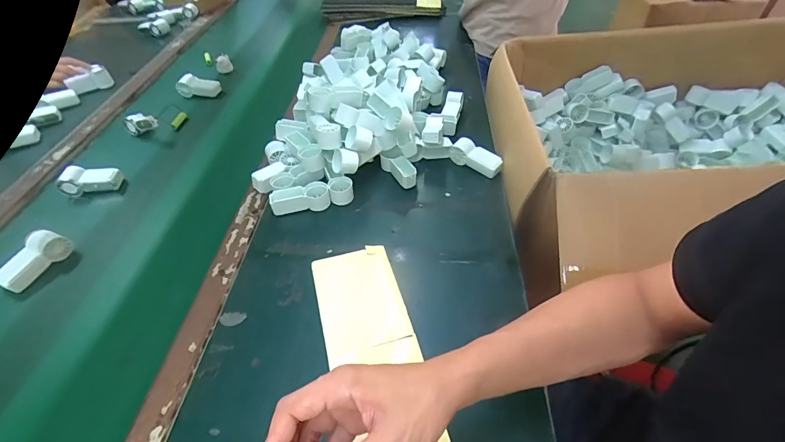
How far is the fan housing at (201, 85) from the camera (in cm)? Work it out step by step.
Opposite edges: (176, 82), (218, 94)
Physical size ~ 10.7 cm
Size in the image = sqrt((218 - 176)**2 + (94 - 82)**2) = 44 px
Focal length ~ 380 px
Depth = focal length * physical size / size in the image = 380 * 10.7 / 44 = 92.4 cm
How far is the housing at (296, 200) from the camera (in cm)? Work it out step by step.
Opposite edges: (270, 207), (329, 193)
Physical size ~ 9.9 cm
Size in the image = sqrt((329 - 270)**2 + (207 - 193)**2) = 61 px
Depth = focal length * physical size / size in the image = 380 * 9.9 / 61 = 61.7 cm
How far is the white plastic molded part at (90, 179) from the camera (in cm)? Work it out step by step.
Opposite edges: (56, 179), (122, 184)
Physical size ~ 11.9 cm
Size in the image = sqrt((122 - 56)**2 + (184 - 179)**2) = 66 px
Depth = focal length * physical size / size in the image = 380 * 11.9 / 66 = 68.5 cm
